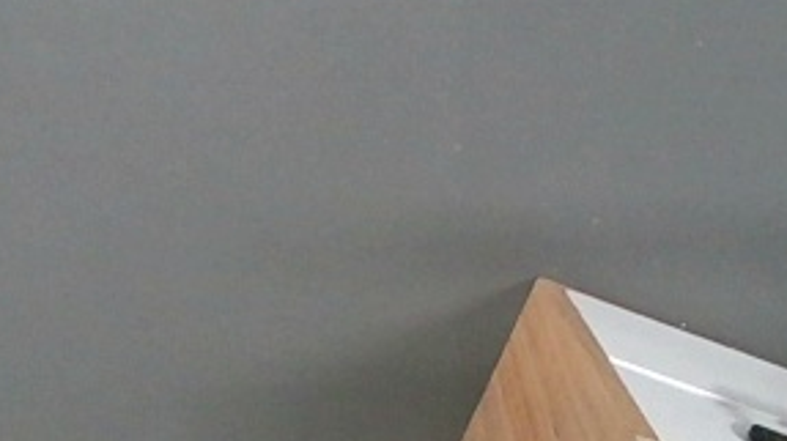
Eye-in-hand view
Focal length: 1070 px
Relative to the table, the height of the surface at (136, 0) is 0.0 cm.
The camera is 55.6 cm above the table.
